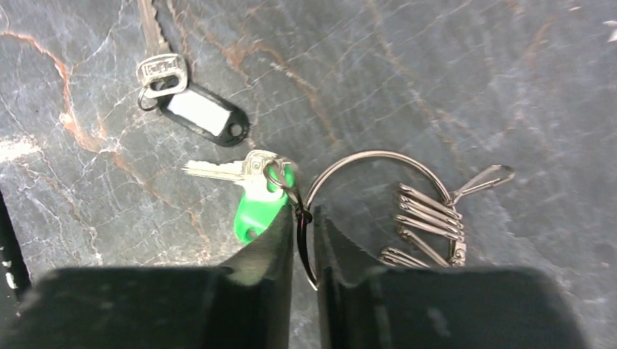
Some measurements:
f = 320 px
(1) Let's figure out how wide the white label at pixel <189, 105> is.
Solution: 0.014 m.
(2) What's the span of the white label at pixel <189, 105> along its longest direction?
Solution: 0.030 m.
